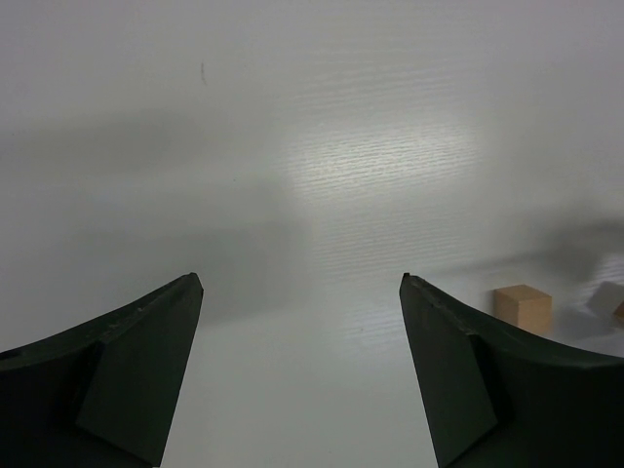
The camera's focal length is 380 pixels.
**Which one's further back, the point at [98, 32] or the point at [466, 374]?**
the point at [98, 32]

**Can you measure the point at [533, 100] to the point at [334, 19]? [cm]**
16 centimetres

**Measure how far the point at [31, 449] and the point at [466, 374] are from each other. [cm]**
9 centimetres

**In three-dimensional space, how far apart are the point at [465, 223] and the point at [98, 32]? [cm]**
28 centimetres

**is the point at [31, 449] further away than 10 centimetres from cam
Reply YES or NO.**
NO

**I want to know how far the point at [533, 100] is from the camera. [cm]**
29 centimetres

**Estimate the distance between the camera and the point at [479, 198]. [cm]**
30 centimetres

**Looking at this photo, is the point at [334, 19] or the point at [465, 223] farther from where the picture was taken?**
the point at [465, 223]

